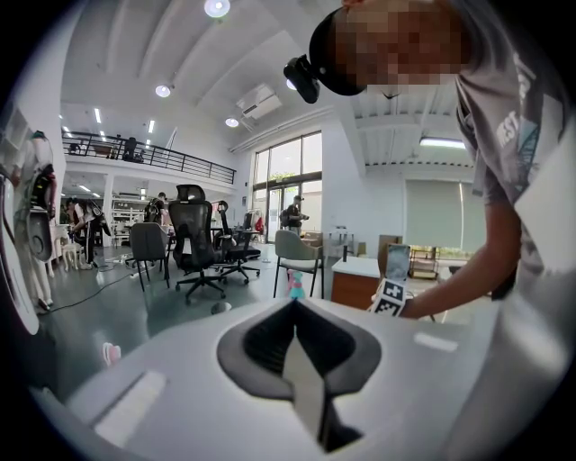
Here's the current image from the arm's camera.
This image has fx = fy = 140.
Please verify whether the lens is less than 24 ft from the surface at <280, 110>.
yep

Which sits further from the lens, the surface at <208, 242> or the surface at <258, 213>? Answer in a sentence.
Of the surface at <258, 213> and the surface at <208, 242>, the one sitting further away is the surface at <258, 213>.

Between the surface at <268, 215> and the surface at <224, 244>, which is at greater depth? Answer in a sentence.
Comparing the surface at <224, 244> and the surface at <268, 215>, the more distant object is the surface at <268, 215>.

